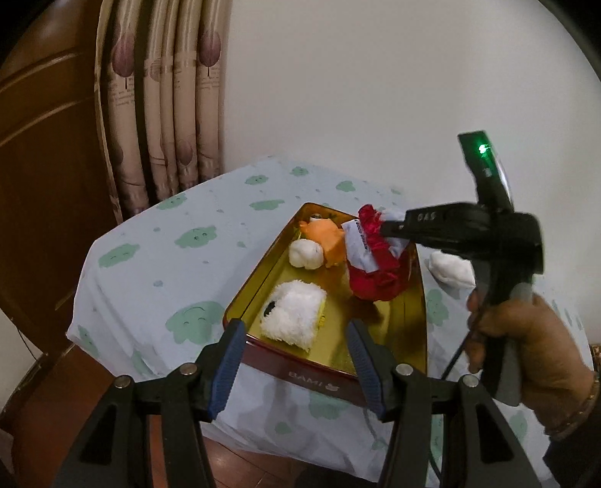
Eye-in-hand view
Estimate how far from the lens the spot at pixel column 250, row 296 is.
20.8 cm
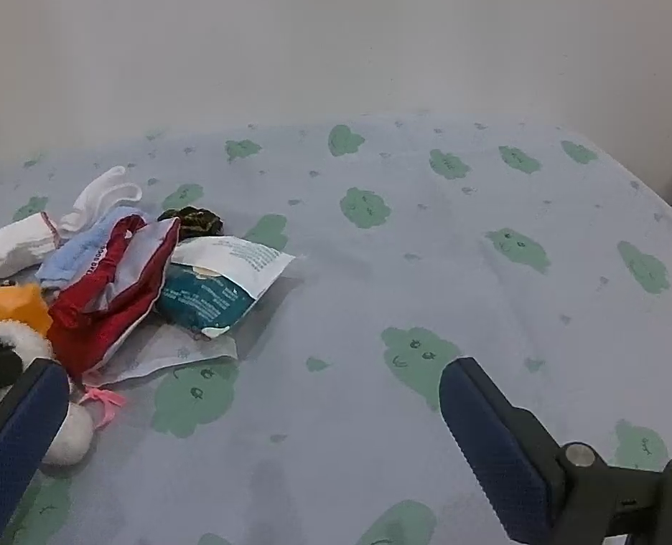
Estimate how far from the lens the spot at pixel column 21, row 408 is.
7.0 cm
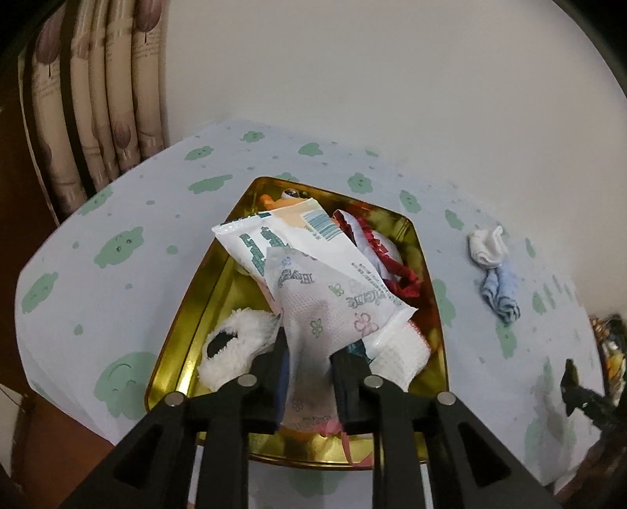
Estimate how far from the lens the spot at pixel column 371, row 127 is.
44.5 cm
